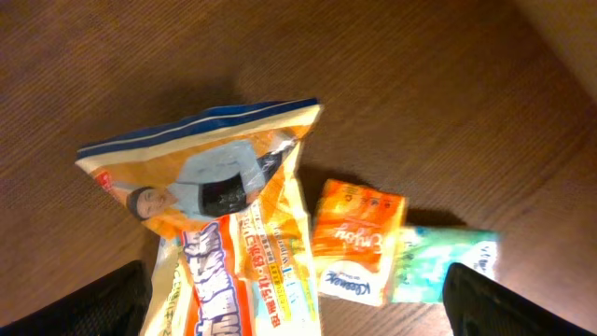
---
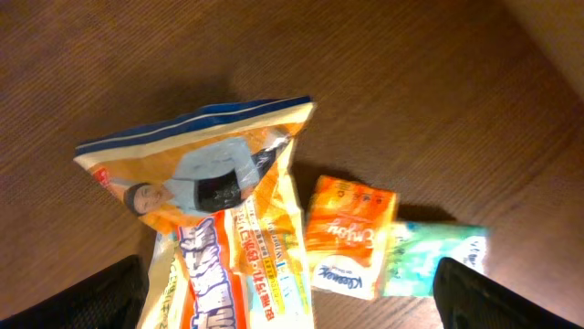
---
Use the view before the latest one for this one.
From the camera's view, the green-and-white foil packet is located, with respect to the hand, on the right.
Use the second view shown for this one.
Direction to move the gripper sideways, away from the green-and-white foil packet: left.
